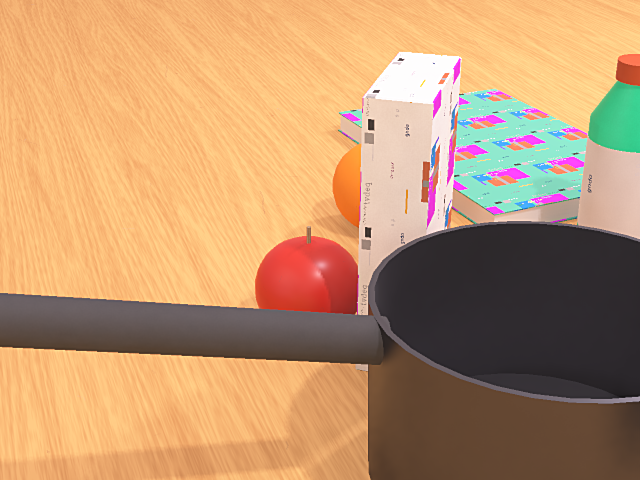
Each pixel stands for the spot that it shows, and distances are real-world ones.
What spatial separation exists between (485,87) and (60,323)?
2.433 ft

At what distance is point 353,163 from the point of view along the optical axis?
75.3 cm

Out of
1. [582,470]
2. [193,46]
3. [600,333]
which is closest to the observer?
[582,470]

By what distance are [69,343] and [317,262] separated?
20.7 centimetres

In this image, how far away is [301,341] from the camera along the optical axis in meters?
0.460

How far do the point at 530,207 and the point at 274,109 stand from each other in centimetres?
33.1

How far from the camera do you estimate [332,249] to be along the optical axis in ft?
2.052

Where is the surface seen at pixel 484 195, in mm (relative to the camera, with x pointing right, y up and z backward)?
(121, 33, -798)

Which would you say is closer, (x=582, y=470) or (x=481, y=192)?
(x=582, y=470)

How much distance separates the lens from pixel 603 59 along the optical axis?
1191mm

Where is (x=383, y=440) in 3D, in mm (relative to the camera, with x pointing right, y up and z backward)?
(29, -91, -491)

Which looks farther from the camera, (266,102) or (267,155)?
(266,102)

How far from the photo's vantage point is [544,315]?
588 mm

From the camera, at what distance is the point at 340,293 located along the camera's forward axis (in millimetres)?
615

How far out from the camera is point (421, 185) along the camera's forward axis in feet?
1.821

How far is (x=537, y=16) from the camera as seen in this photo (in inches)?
53.74

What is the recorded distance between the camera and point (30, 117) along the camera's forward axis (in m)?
1.001

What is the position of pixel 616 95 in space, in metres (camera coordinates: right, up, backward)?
(0.195, 0.095, -0.711)

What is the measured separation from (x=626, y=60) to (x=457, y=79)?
0.162 m

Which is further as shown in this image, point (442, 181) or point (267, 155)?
point (267, 155)

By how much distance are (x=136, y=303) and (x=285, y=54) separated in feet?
2.586

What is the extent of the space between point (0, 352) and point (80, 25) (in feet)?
2.492

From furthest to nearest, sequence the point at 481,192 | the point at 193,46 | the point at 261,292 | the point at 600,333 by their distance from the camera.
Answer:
the point at 193,46
the point at 481,192
the point at 261,292
the point at 600,333
